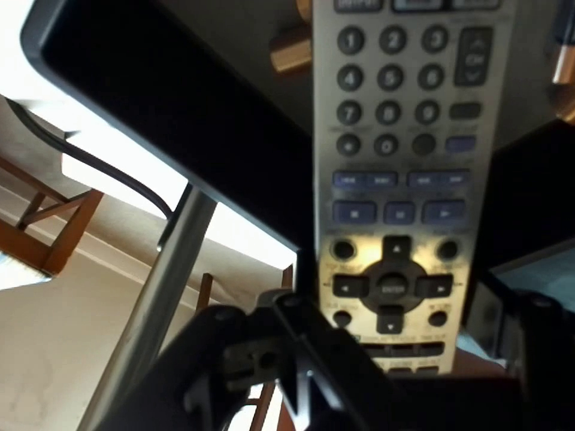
Which is farther away in this picture, point (397, 367) or point (443, 189)?
[a] point (397, 367)
[b] point (443, 189)
[a] point (397, 367)
What's the depth of the remote at pixel (397, 197) in this frame?
[a] 5.0 inches
[b] 9.3 inches
[c] 17.3 inches
[d] 32.3 inches
[a] 5.0 inches
How far into the scene is point (354, 58), counting from the camera?
[a] 4.3 inches
[b] 9.0 inches
[a] 4.3 inches
Report the depth value at point (429, 88).
[a] 2.3 inches
[b] 4.4 inches
[b] 4.4 inches
Can you tell me whether point (322, 277) or point (268, 93) is closer to the camera?
[a] point (268, 93)
[b] point (322, 277)
[b] point (322, 277)
